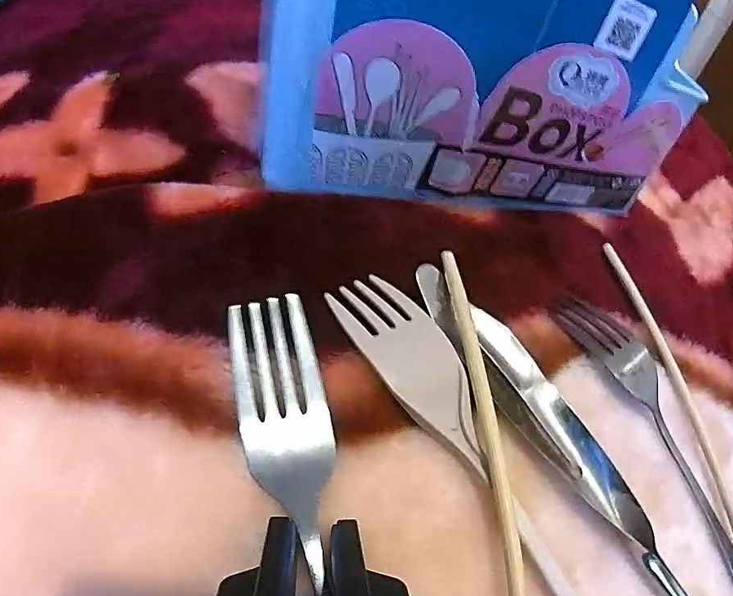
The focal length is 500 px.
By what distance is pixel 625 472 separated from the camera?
0.469 feet

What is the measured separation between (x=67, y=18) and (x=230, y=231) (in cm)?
25.0

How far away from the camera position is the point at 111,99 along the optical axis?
205 millimetres

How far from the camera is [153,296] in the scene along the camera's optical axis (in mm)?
143

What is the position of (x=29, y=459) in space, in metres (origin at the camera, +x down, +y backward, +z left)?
(0.039, -0.108, 0.090)

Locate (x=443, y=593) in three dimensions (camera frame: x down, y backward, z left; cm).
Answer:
(7.4, -11.2, -2.1)

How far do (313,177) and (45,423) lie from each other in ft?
0.407

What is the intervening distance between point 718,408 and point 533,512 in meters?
0.110

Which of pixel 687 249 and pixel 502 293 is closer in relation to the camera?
pixel 502 293

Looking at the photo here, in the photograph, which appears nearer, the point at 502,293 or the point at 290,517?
the point at 290,517

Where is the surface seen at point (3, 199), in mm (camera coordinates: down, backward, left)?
(-52, -175, 153)

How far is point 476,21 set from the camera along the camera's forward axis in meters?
0.136

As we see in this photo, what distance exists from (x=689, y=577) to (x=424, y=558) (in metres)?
0.100

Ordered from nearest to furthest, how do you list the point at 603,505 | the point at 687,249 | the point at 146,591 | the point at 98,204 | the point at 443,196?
the point at 146,591 → the point at 603,505 → the point at 98,204 → the point at 443,196 → the point at 687,249

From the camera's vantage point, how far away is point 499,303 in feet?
0.561

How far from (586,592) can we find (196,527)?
0.368ft

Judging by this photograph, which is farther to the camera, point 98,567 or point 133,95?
point 133,95

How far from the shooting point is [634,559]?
12.6 centimetres

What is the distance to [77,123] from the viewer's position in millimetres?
194

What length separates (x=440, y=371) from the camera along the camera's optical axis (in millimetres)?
143

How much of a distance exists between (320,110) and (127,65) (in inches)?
5.47

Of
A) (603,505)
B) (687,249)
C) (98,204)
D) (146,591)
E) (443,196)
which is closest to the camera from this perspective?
(146,591)

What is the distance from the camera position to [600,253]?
203 millimetres
